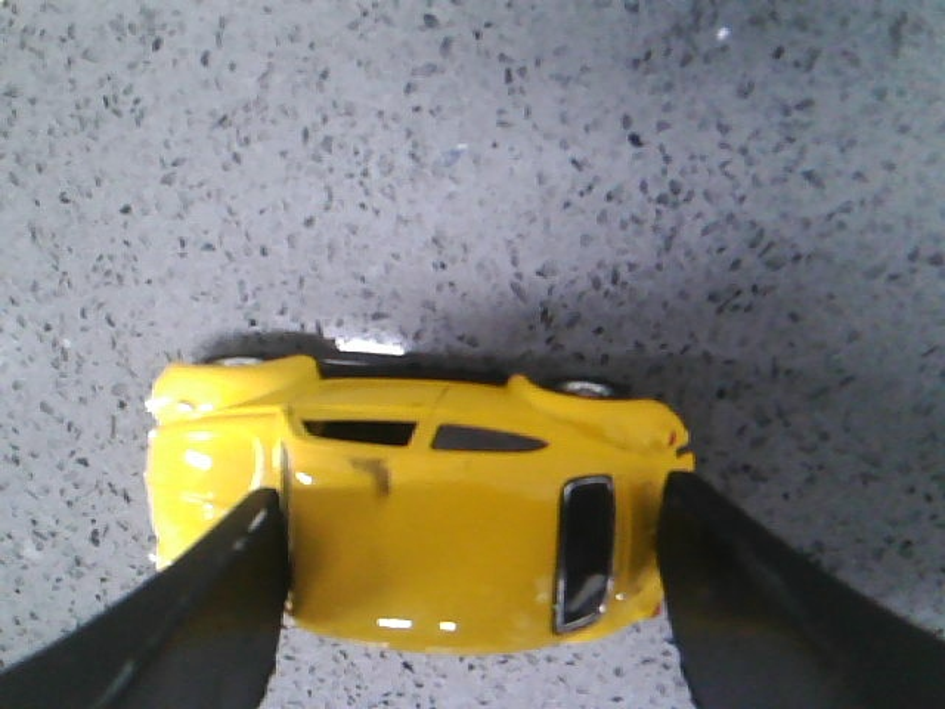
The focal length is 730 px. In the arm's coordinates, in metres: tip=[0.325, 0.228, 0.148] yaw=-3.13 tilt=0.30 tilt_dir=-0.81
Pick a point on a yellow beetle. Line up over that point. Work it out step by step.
Yellow beetle: at (470, 517)
Spot straight below the gripper: (486, 537)
Offset right in the picture ≈ 0.000 m
Offset up in the picture ≈ 0.007 m
Picture right, in the arm's axes = (cos(yaw), sin(yaw)) = (cos(-3.13), sin(-3.13)) = (-1.000, -0.012)
Picture up, in the arm's axes = (-sin(yaw), cos(yaw)) = (0.012, -1.000)
Move = offset right · picture right + offset up · picture up = 0.000 · (-1.000, -0.012) + 0.007 · (0.012, -1.000) = (0.000, -0.007) m
Goal = tip + move = (0.325, 0.228) + (0.000, -0.007) = (0.325, 0.221) m
Length of the move = √(0.000² + (-0.007)²) = 0.007 m
Lined up to begin with (within 0.02 m)? 0.007 < 0.02, so yes
